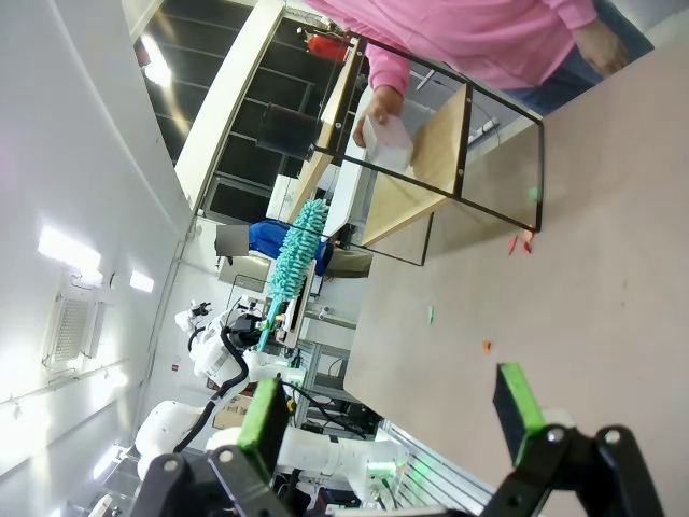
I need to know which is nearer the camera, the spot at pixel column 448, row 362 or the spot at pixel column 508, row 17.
The spot at pixel column 508, row 17.
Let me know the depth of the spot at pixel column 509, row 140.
Roughly 663 millimetres.
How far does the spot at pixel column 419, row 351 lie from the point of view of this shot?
Roughly 809 millimetres.
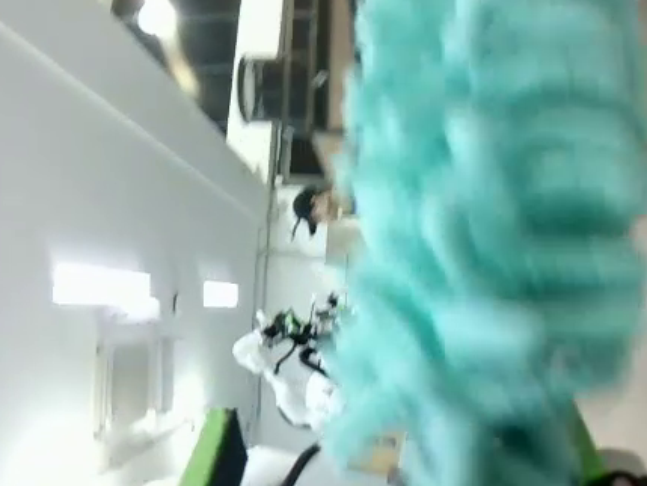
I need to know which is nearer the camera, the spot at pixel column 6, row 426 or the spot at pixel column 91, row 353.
The spot at pixel column 6, row 426.
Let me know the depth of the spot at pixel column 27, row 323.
Roughly 2253 millimetres.
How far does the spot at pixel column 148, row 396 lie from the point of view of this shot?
Roughly 3581 millimetres.
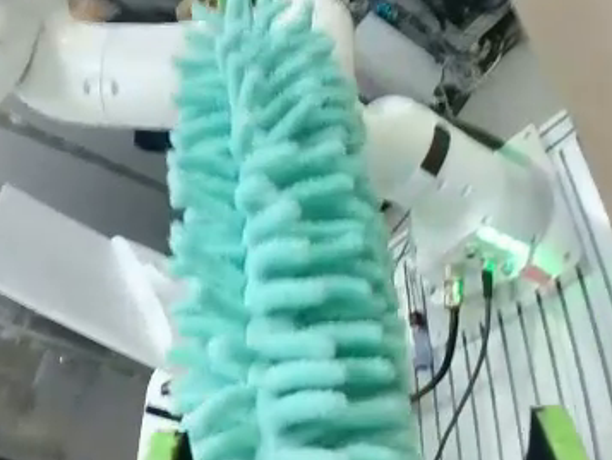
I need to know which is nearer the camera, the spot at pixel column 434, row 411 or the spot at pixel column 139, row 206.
The spot at pixel column 434, row 411.
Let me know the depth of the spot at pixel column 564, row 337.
Roughly 543 millimetres.
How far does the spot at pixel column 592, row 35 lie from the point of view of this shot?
Roughly 527 millimetres.
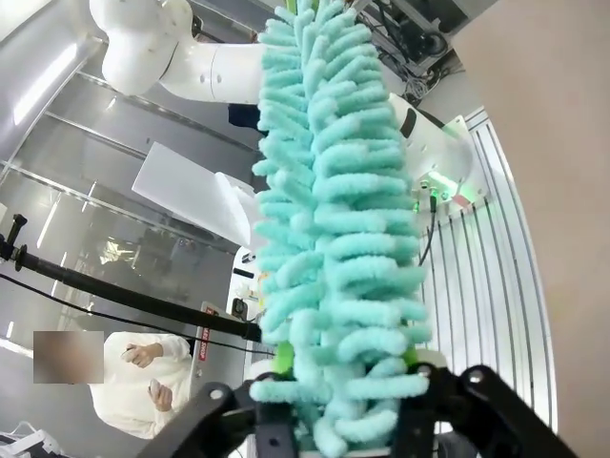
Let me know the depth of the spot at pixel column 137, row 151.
Roughly 2725 millimetres.
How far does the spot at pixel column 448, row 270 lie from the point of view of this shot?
Roughly 529 millimetres.
